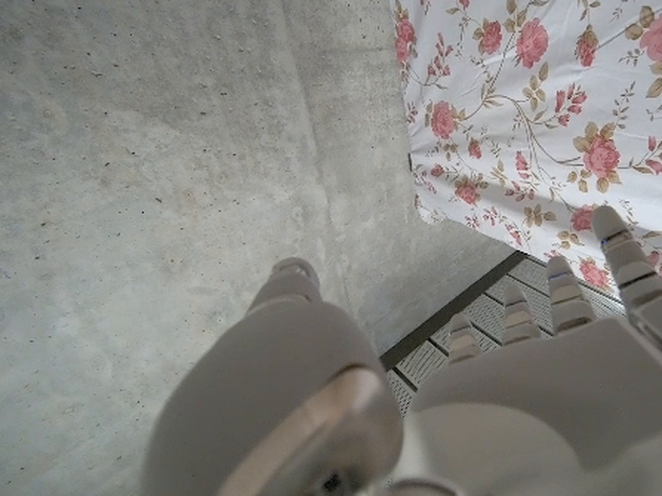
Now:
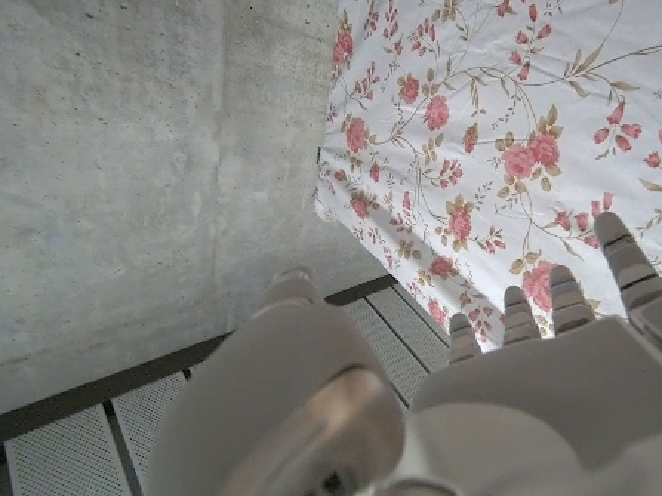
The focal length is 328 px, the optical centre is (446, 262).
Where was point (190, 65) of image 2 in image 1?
[283, 123]
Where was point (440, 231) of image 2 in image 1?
[575, 177]
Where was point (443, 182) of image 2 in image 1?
[563, 119]
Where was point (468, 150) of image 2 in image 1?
[587, 62]
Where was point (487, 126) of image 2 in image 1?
[607, 18]
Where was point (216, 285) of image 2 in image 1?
[355, 319]
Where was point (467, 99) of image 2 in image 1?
[569, 3]
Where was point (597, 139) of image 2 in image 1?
out of view
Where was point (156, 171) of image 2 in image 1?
[284, 231]
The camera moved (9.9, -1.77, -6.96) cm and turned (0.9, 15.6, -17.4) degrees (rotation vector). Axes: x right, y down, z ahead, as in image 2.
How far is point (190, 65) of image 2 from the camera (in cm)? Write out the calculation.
In image 1: (283, 123)
Lens distortion: small, but non-square pixels can throw off triangulation
Estimated depth: about 72.0 cm
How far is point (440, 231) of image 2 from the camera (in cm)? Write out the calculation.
In image 1: (575, 177)
Lens distortion: small, but non-square pixels can throw off triangulation
Estimated depth: about 65.8 cm
